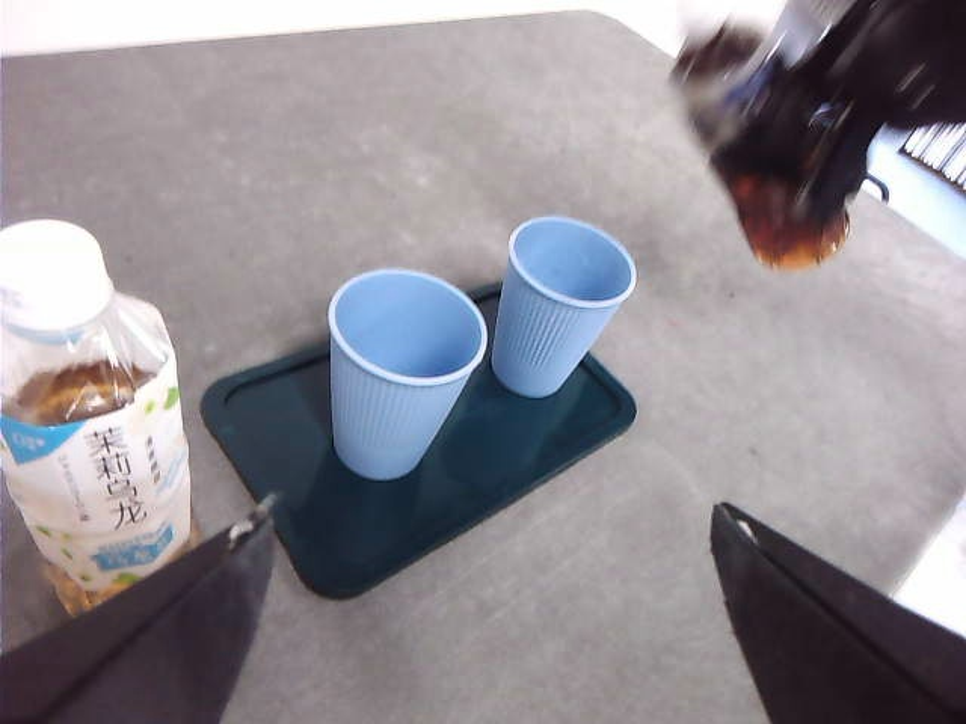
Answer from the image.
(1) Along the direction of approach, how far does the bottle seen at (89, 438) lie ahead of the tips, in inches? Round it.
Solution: Around 4 inches to go.
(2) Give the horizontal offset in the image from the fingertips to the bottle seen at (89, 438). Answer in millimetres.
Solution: It's 130 millimetres left.
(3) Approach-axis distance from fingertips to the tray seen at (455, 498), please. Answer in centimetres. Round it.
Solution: 26 centimetres ahead.
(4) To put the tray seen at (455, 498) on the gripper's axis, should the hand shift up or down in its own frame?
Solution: It's down.
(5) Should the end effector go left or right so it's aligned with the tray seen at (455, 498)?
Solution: Left, that's it.
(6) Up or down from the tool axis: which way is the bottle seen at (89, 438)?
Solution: It's down.
